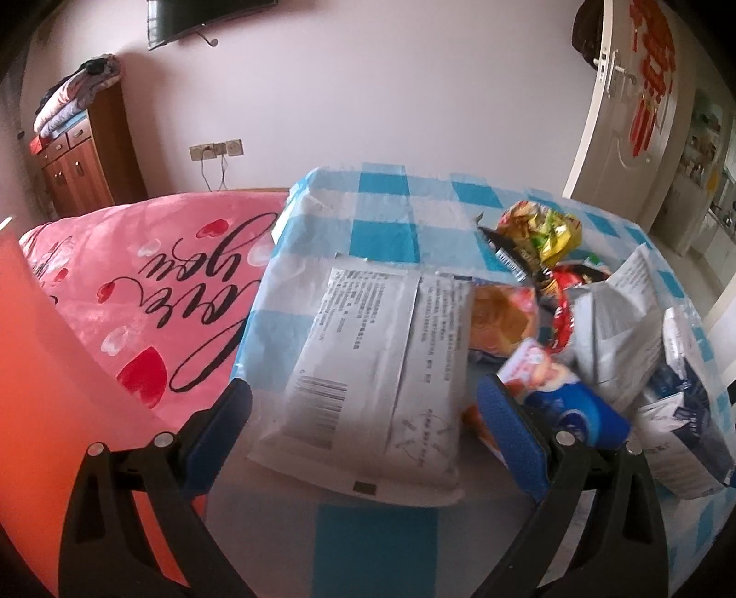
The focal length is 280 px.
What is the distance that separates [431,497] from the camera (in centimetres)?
9.7

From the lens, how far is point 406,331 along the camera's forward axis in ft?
0.454

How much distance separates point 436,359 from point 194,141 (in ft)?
5.499

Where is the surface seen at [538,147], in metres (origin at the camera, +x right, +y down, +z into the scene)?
(0.873, -0.766, 1.059)

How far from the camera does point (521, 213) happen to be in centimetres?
21.8

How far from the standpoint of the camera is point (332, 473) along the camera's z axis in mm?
106

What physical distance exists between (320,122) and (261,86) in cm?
35.1

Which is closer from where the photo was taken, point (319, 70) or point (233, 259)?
point (233, 259)

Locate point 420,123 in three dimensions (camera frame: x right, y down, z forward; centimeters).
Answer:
(25.9, -80.5, 108.9)

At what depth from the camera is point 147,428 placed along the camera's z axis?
0.123 metres

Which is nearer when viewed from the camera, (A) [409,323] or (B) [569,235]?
(A) [409,323]

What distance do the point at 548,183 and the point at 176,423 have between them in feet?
5.611

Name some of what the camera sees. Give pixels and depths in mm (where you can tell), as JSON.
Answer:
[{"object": "blue-and-orange carton", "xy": [566, 405], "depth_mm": 91}, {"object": "yellow snack bag", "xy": [543, 230], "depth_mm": 211}, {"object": "wooden cabinet", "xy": [78, 157]}, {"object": "blue-and-white checked table", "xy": [377, 543], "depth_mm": 93}, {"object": "white door", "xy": [630, 106]}, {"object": "large white pouch", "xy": [382, 373], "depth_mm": 126}]

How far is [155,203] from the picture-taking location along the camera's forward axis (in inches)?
18.86

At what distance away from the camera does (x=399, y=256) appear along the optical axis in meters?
0.219

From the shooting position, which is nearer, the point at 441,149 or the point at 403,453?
the point at 403,453

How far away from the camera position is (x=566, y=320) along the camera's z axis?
0.503ft

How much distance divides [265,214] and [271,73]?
103.5 cm
